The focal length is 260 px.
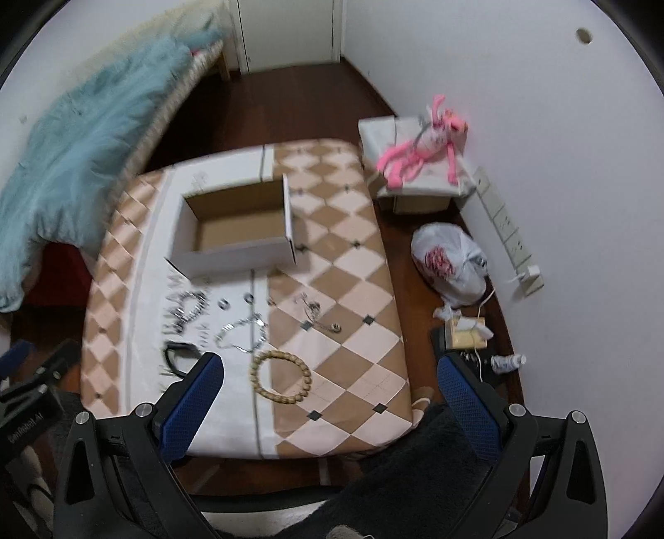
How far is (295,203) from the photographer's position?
427 mm

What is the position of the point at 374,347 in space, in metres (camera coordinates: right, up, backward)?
(0.059, -0.087, -0.328)

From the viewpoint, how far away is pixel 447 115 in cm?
66.8

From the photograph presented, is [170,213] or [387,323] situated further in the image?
[170,213]

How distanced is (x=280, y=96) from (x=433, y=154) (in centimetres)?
126.3

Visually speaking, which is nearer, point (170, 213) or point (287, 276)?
point (287, 276)

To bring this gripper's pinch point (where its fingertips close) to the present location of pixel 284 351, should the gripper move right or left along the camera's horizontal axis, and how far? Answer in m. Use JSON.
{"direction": "left", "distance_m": 0.061}

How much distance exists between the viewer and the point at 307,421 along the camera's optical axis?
28.8cm

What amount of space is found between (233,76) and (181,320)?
2.452 metres

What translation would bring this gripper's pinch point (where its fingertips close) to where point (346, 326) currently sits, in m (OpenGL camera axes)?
(0.021, -0.023, -0.211)

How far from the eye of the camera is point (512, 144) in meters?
0.510

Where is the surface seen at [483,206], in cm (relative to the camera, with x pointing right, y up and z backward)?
(51.9, 25.5, -72.6)

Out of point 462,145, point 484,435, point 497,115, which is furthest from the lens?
point 462,145

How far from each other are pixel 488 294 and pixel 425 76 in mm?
937

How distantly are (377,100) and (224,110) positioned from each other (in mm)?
1047

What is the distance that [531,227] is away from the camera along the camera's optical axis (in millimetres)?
530

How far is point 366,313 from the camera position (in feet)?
1.140

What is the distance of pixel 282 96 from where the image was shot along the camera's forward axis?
1423mm

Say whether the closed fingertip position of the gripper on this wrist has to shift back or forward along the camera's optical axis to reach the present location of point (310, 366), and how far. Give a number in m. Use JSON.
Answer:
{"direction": "forward", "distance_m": 0.188}

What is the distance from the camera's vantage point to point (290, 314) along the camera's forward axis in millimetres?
347

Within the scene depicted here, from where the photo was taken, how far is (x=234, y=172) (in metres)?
0.464

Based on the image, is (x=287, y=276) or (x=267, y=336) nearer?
(x=267, y=336)

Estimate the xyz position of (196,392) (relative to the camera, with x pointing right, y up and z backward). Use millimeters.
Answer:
(-50, -41, -80)

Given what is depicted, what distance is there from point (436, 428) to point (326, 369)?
16.8 centimetres

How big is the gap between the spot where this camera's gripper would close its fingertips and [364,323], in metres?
0.218

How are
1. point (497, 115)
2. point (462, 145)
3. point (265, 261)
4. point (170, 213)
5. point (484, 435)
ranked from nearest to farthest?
point (484, 435)
point (265, 261)
point (170, 213)
point (497, 115)
point (462, 145)

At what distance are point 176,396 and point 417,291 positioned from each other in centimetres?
83.8
